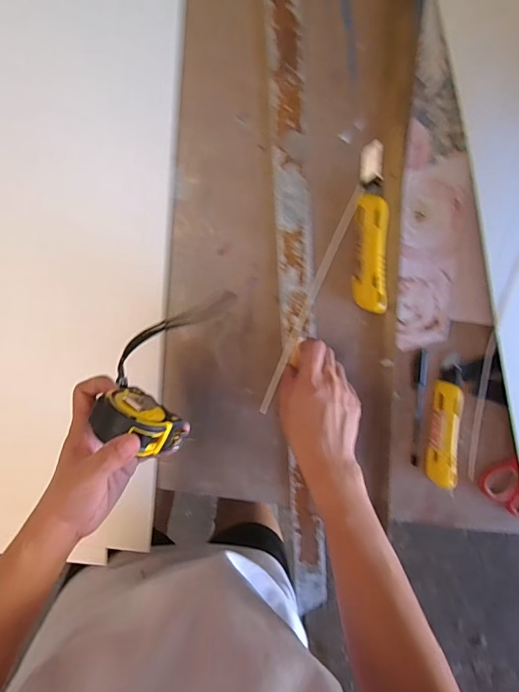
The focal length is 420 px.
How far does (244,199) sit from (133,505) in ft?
1.357

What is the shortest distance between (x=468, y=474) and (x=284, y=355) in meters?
0.275

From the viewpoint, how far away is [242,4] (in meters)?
0.443

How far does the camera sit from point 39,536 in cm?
34.6

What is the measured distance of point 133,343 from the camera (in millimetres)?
407

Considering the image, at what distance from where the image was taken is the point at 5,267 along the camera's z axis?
0.874 meters

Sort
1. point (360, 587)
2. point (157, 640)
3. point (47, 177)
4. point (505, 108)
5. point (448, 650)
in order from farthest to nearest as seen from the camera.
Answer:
point (448, 650), point (47, 177), point (505, 108), point (360, 587), point (157, 640)

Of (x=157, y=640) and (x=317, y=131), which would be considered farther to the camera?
(x=317, y=131)

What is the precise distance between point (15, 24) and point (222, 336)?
0.517 m

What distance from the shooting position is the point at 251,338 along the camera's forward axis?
51.2 centimetres

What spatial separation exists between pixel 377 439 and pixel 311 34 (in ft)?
1.531

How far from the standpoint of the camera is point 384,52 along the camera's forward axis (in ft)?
1.470

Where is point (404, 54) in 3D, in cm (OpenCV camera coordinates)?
(15.4, -31.1, 44.4)

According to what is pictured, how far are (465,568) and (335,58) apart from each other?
151.0 centimetres

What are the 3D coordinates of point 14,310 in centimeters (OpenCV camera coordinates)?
(-52.3, -7.5, 88.9)

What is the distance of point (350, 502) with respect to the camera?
39.2 centimetres

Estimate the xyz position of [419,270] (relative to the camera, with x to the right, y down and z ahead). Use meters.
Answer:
(0.183, -0.087, 0.479)

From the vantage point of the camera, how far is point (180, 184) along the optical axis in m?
0.476

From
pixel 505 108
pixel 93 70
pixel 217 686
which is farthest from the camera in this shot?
pixel 93 70

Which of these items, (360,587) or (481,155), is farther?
(481,155)

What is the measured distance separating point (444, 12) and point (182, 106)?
0.942 feet

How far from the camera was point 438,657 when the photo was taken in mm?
354
